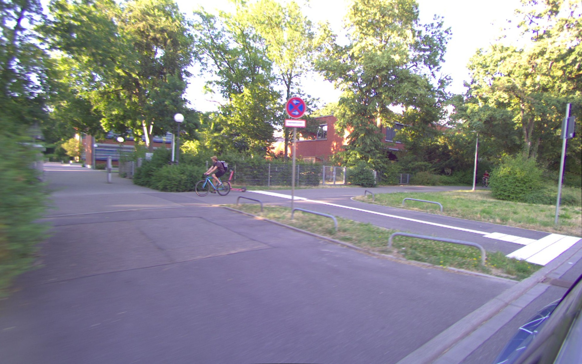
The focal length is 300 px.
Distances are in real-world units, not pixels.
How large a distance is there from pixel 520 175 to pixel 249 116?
79.1ft

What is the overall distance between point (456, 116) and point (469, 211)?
1037cm

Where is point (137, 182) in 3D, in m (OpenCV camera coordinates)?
(-9.41, 0.24, 18.88)

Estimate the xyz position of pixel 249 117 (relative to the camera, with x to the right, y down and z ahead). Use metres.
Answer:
(-4.12, -6.38, 32.56)

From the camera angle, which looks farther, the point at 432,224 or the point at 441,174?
the point at 441,174

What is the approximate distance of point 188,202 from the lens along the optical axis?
10.5 m

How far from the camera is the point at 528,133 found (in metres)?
18.2

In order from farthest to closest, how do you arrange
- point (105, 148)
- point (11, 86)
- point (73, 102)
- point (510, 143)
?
point (105, 148)
point (73, 102)
point (510, 143)
point (11, 86)

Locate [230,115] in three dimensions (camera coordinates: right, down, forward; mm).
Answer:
(-6211, -6626, 32883)

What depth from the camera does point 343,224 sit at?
7423 mm

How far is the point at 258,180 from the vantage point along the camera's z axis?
19288mm

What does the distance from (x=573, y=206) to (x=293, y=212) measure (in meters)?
13.3

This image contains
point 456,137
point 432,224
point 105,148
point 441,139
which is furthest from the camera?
point 105,148

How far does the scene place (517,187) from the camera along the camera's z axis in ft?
51.8

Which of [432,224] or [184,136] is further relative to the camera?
[184,136]

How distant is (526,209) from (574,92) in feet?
33.1

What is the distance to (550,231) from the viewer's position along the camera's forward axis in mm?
8177

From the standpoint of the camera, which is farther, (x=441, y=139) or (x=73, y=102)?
(x=441, y=139)

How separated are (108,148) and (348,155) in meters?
42.8

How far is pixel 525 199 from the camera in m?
15.5

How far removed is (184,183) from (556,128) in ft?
70.4

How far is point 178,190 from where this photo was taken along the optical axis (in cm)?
1448

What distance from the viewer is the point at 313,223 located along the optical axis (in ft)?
24.3
